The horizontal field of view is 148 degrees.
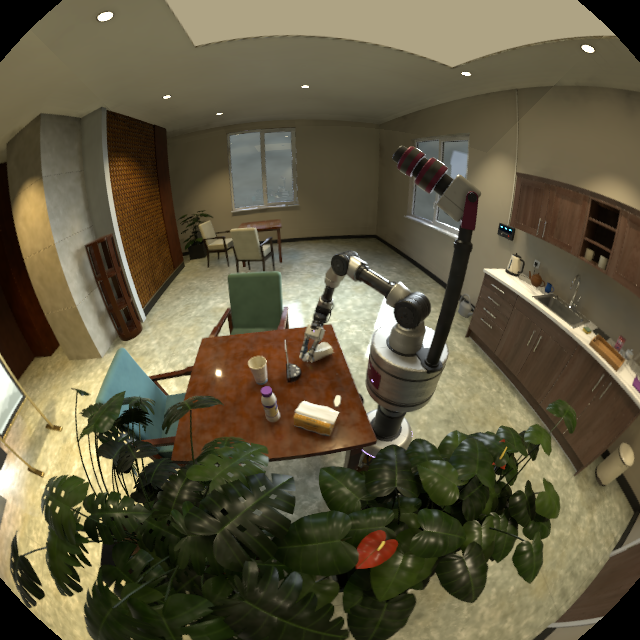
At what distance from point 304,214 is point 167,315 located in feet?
13.67

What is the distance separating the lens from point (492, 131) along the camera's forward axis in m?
1.95

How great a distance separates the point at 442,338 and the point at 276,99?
4565mm

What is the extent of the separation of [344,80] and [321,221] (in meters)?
3.88

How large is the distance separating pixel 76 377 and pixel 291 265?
13.559 feet

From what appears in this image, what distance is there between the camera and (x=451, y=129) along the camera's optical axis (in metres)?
2.65

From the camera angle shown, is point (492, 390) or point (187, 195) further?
point (187, 195)

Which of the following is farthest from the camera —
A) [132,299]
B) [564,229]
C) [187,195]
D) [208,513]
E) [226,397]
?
[187,195]

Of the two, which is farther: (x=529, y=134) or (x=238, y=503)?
(x=529, y=134)

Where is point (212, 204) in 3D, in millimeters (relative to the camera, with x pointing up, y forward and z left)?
(2854, 5264, 2656)

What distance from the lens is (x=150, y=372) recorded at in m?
2.23

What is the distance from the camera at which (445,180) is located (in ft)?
1.75

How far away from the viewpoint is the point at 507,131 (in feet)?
5.68

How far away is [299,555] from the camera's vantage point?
36.5 centimetres

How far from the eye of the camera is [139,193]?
9.404 ft

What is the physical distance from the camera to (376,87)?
7.952 feet

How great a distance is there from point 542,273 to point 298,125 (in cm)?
571.9

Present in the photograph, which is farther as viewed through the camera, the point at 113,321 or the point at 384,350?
the point at 113,321

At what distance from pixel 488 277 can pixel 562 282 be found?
2.876 feet

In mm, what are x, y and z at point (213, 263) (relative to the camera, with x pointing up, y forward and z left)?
(1252, 5045, 2361)

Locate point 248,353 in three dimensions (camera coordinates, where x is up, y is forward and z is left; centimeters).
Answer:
(-19.5, 139.0, 41.6)

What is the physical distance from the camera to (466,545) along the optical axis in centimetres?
43.2

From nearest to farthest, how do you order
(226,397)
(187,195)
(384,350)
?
1. (384,350)
2. (226,397)
3. (187,195)
